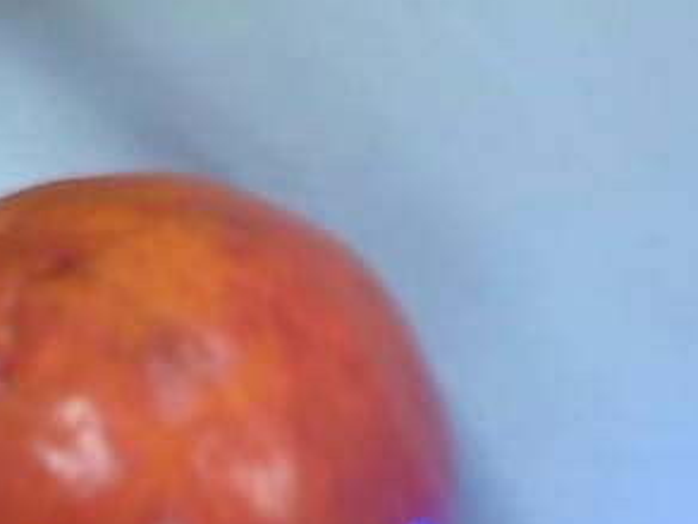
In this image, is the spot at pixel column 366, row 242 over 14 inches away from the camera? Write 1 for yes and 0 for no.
0
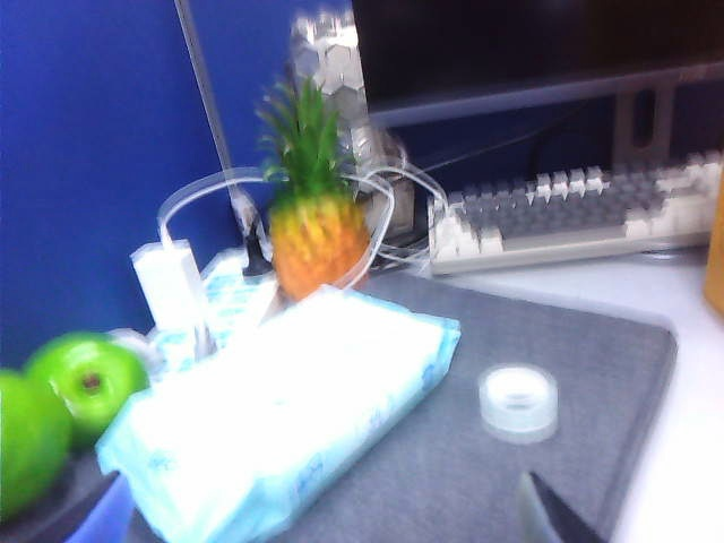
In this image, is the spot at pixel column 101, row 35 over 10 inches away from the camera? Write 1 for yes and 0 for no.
1
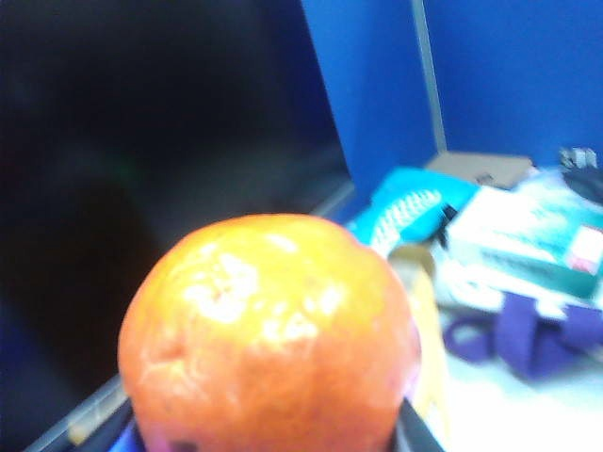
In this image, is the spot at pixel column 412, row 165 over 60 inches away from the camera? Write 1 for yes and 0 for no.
0
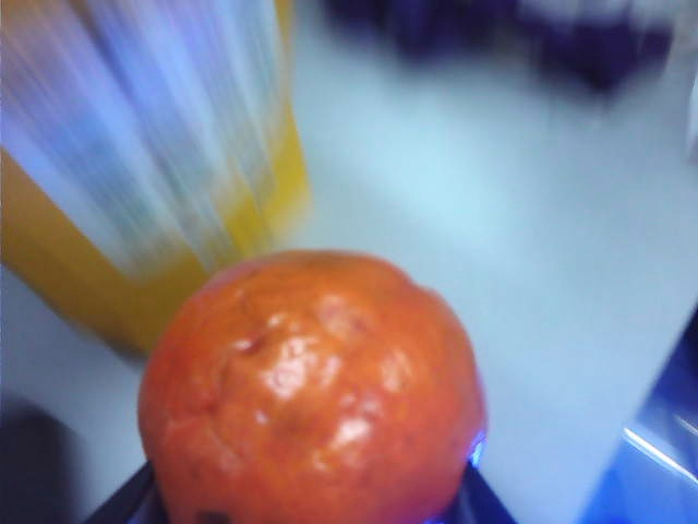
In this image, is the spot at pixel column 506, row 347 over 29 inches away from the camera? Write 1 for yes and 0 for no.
0
